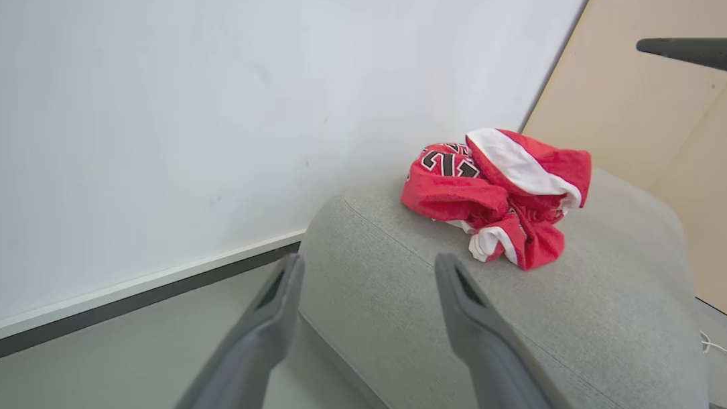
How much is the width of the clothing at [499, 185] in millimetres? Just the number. 206
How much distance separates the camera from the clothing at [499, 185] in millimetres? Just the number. 414
